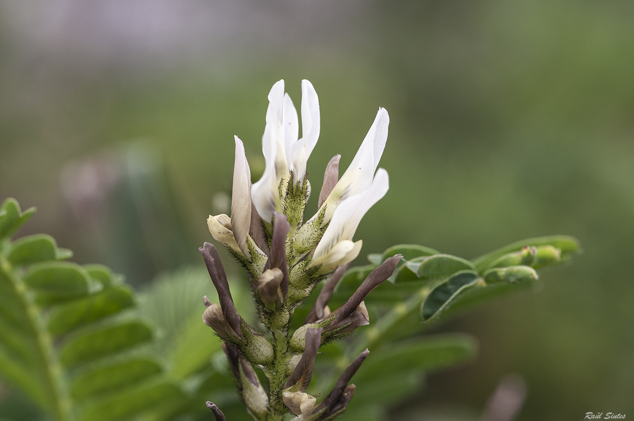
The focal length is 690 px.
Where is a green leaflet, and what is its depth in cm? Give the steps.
Location: (537, 241)
Opposite edges: (472, 261), (577, 240)
Size in the image = sqrt((577 - 472)^2 + (261 - 240)^2) = 107 px
Real size: about 1.3 cm
Distance = focal length * real size / size in the image = 690 * 1.3 / 107 = 8.4 cm
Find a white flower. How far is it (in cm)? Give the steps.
Location: (285, 146)
Opposite edges: (263, 219), (304, 80)
Size in the image = sqrt((304 - 263)^2 + (219 - 80)^2) = 145 px
Real size: about 1.4 cm
Distance = focal length * real size / size in the image = 690 * 1.4 / 145 = 6.7 cm
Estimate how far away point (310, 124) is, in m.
0.068
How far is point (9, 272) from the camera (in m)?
0.086
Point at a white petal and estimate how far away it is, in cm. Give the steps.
Location: (271, 157)
Opposite edges: (266, 220), (279, 81)
Size in the image = sqrt((279 - 266)^2 + (220 - 81)^2) = 140 px
Real size: about 1.4 cm
Distance = focal length * real size / size in the image = 690 * 1.4 / 140 = 6.9 cm
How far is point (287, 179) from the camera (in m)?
0.070
